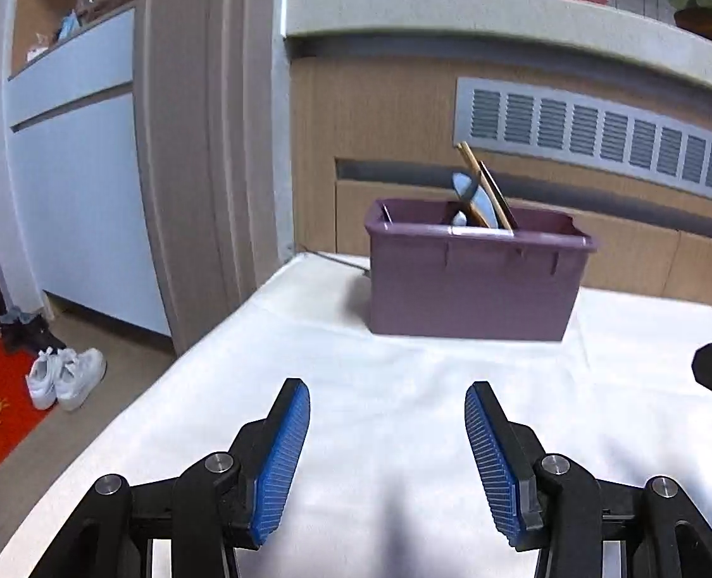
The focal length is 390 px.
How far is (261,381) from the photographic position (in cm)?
27.7

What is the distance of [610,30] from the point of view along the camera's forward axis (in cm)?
26.3

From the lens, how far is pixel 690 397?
0.232m

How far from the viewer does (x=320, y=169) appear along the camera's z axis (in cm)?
46.6

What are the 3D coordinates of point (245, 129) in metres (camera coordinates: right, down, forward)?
(-0.110, -0.156, 0.350)

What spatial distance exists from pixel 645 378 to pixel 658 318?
132 mm

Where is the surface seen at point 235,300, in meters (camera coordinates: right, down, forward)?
(-0.139, 0.014, 0.435)

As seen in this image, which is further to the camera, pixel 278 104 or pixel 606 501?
pixel 278 104

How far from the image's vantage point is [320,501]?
7.47 inches

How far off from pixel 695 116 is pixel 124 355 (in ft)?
4.685

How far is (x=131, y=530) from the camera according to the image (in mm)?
60

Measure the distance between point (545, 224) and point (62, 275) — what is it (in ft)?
4.673

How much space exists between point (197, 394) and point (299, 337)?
4.06 inches

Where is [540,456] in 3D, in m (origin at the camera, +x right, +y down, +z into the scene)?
(0.042, 0.039, 0.076)

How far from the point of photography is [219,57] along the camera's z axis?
31.1 cm

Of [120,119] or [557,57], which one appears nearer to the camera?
[557,57]

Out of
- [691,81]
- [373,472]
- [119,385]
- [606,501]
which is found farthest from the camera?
[119,385]

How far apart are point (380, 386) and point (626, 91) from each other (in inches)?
15.46

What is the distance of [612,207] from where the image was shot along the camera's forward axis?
0.373 metres

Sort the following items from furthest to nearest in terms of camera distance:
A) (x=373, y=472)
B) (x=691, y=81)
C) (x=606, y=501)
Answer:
(x=691, y=81) > (x=373, y=472) > (x=606, y=501)

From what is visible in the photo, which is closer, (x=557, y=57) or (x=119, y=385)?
(x=557, y=57)

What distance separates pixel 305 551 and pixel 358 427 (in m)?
0.095

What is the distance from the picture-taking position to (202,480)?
7.1 centimetres
